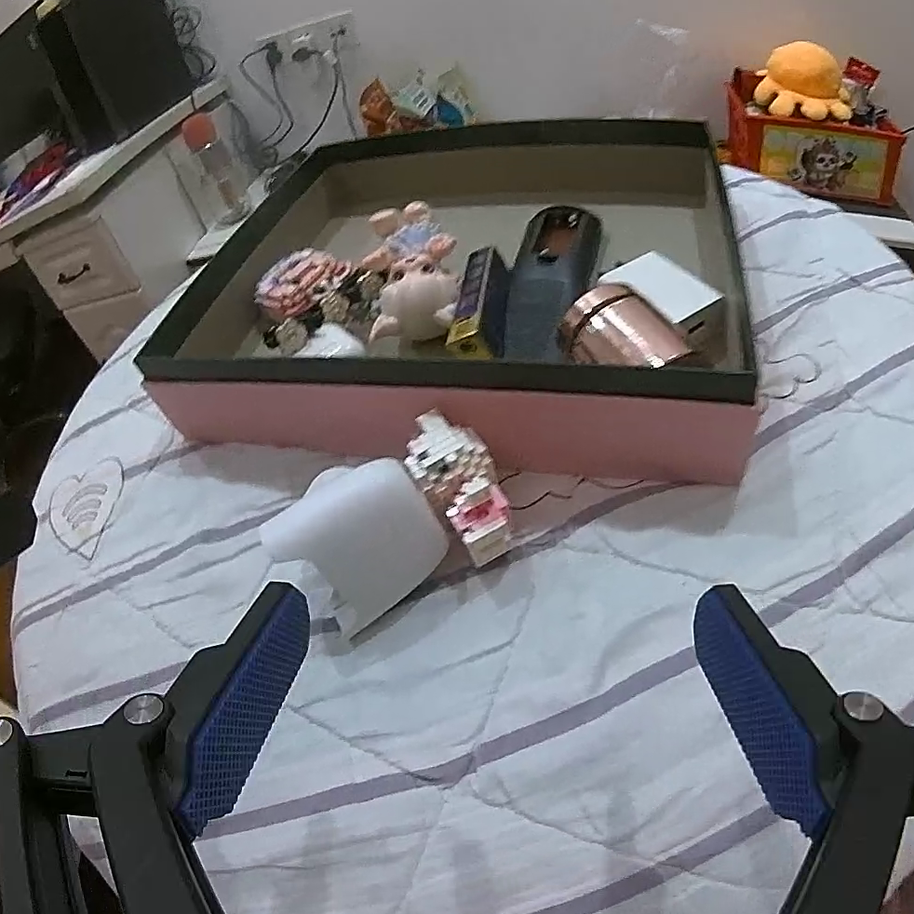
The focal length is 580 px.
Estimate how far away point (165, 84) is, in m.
0.928
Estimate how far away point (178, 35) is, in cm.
96.3
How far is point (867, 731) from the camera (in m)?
0.063
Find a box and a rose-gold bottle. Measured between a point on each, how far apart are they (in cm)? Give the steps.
Box: pixel (651, 179), depth ≈ 34.3 cm
Rose-gold bottle: pixel (610, 326), depth ≈ 21.6 cm
Offset in the image plane ≈ 14.1 cm
Depth offset = 34.3 - 21.6 = 12.7 cm
Distance = √(offset in the image plane² + depth offset²) = √(14.1² + 12.7²) = 19.0 cm
